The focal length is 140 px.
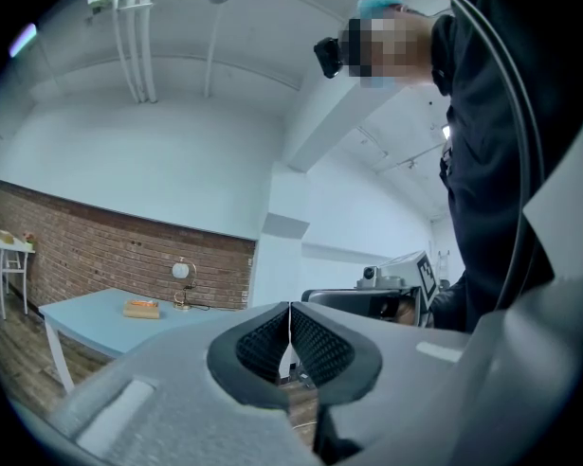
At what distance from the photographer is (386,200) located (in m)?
2.49

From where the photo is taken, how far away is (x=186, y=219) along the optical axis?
3.364 ft

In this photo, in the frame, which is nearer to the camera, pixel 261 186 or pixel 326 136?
pixel 326 136

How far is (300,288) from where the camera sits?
4.872 feet

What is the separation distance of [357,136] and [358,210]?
115.5 cm

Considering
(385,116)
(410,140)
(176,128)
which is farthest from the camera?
(410,140)

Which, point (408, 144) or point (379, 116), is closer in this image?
point (379, 116)

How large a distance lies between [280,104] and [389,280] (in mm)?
2216

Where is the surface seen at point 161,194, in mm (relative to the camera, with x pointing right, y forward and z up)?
(-1108, 951, 333)

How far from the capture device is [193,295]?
1.06 m

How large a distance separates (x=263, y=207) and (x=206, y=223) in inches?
19.98

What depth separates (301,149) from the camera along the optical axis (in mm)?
1103

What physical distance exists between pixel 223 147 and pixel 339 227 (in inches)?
64.76

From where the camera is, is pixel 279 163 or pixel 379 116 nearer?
pixel 279 163

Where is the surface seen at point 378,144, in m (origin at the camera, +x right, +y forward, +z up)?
(1.400, 1.877, 1.436)

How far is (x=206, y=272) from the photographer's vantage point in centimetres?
115.0

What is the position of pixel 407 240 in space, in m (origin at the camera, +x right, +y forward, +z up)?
(2.601, 2.694, -0.152)

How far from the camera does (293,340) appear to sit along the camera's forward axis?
0.09m

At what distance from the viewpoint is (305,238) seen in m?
1.54

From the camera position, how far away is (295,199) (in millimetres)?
1256

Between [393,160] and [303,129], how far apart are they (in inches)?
80.08

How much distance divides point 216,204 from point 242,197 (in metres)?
0.24

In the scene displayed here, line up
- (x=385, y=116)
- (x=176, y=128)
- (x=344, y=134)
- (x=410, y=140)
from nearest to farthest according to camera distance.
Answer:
1. (x=344, y=134)
2. (x=176, y=128)
3. (x=385, y=116)
4. (x=410, y=140)
